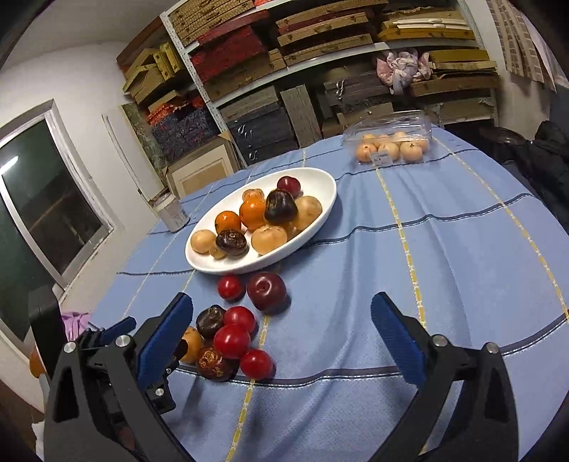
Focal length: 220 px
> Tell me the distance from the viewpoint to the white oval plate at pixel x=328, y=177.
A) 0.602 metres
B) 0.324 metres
B
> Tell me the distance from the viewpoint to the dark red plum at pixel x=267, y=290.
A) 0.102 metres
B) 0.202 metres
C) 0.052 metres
B
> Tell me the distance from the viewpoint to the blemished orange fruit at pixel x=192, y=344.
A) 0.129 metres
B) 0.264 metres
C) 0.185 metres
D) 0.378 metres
C
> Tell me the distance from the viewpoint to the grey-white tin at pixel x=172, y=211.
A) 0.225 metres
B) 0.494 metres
B
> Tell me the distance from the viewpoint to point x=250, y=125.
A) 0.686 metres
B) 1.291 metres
B
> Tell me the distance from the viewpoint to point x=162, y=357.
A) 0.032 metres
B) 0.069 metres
B
